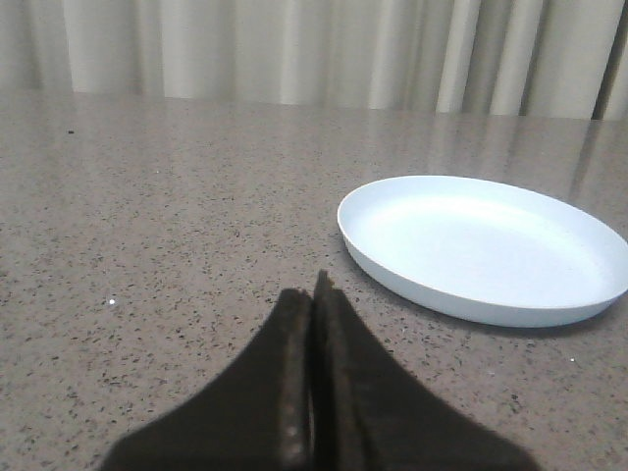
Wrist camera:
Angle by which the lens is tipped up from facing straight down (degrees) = 63
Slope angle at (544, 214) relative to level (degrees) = 48
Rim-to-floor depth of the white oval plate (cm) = 1.9
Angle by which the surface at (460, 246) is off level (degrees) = 1
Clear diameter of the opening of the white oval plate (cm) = 17.7
